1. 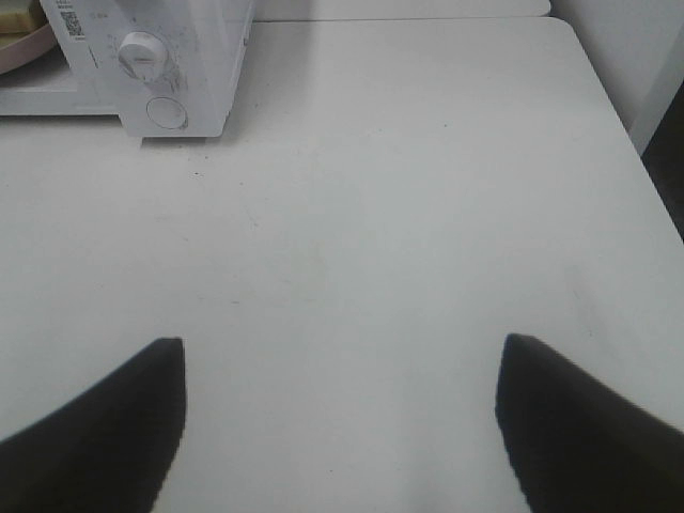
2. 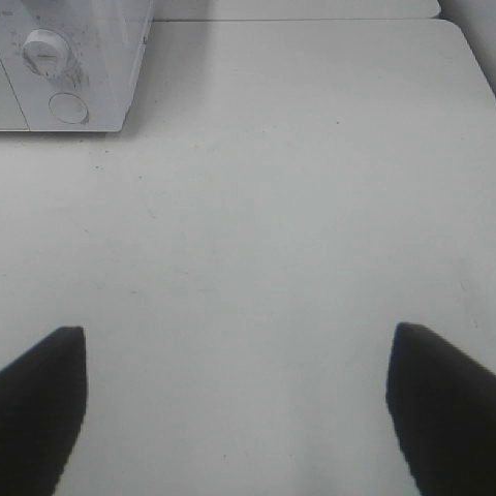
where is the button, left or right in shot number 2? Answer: left
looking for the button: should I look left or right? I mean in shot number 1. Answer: left
